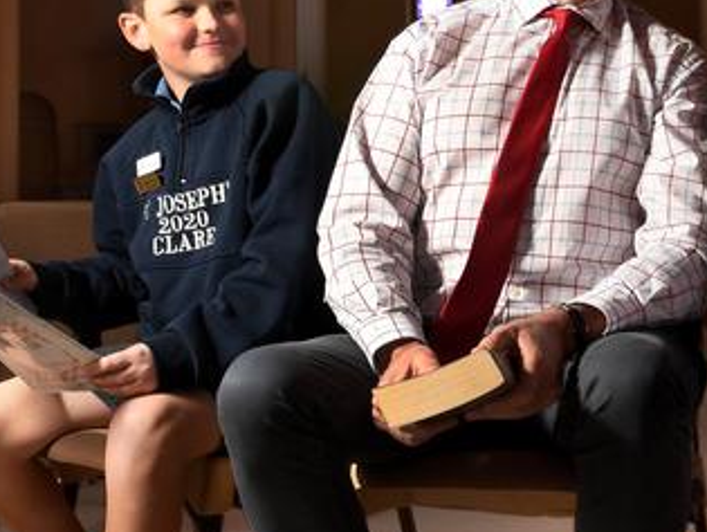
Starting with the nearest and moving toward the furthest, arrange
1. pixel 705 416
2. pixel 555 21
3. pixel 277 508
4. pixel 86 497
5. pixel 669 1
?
1. pixel 277 508
2. pixel 555 21
3. pixel 86 497
4. pixel 705 416
5. pixel 669 1

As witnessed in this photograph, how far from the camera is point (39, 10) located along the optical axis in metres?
15.9

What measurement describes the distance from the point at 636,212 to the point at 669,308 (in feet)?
0.73

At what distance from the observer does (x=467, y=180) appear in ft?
7.79

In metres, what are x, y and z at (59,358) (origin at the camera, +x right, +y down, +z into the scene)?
(-0.43, 0.14, 2.28)

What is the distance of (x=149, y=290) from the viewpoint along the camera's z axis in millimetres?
2714

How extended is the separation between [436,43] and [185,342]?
2.07 feet

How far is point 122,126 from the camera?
15.7 metres

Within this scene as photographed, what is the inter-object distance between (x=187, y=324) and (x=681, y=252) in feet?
2.55

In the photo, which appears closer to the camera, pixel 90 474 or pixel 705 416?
pixel 90 474

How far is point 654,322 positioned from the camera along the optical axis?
2211 millimetres

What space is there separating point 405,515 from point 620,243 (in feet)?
2.55

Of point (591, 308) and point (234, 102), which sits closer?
point (591, 308)

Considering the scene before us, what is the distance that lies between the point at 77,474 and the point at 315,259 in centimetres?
52

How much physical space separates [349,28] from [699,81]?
16.1 m

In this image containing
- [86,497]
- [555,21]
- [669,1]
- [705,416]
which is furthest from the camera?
[669,1]

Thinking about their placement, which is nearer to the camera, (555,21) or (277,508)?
(277,508)

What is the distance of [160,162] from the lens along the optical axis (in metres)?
2.69

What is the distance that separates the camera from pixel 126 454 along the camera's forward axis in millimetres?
2303

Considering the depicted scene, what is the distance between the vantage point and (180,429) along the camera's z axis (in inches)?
91.5

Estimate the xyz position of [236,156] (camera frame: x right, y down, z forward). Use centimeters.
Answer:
(-19, -18, 258)

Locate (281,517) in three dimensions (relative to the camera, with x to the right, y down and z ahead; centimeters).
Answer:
(-10, 34, 208)

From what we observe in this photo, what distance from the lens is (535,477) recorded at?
2127 mm
